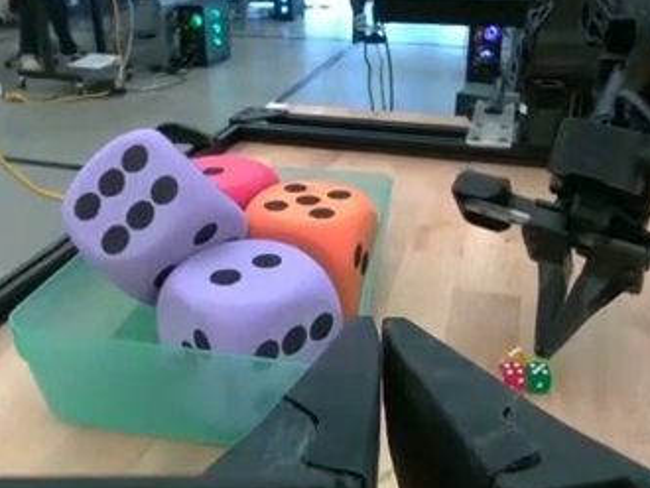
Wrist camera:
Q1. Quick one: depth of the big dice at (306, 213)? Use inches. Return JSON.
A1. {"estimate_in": 16.4}

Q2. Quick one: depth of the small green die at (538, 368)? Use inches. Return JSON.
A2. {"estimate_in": 15.4}

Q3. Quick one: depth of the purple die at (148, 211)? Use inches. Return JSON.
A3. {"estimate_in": 13.8}

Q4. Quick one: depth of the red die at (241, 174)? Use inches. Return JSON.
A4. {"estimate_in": 18.7}

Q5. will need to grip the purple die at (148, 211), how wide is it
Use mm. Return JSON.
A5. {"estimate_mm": 77}

